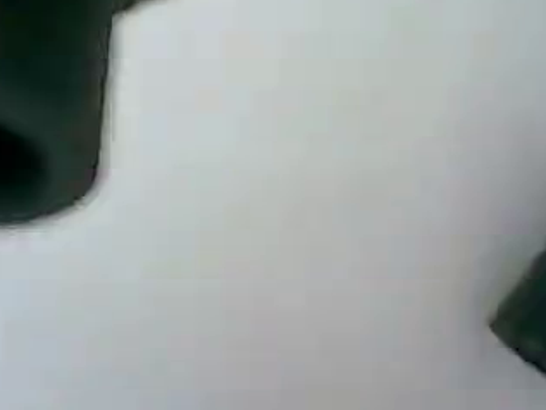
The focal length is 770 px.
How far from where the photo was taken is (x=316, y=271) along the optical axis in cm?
23.4

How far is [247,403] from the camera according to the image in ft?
0.760

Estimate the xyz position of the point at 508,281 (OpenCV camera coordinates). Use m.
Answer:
(0.071, 0.023, 0.232)

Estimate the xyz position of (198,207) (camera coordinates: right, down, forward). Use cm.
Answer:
(-2.2, 0.1, 23.6)

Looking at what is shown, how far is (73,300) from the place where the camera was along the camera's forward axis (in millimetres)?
235

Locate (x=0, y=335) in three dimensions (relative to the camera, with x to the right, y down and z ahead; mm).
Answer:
(-81, 39, 235)

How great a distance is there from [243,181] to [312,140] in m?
0.024

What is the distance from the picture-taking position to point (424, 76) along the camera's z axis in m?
0.236

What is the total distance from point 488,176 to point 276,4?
83mm

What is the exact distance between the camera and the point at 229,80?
23.7 centimetres

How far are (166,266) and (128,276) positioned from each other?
0.039 feet

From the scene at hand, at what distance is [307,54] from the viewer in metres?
0.237

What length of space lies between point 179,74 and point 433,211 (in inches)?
3.43

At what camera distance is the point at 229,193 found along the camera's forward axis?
236mm

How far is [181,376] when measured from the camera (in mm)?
233

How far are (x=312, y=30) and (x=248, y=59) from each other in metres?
0.021

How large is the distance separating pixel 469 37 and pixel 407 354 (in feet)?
0.321

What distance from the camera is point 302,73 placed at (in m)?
0.237
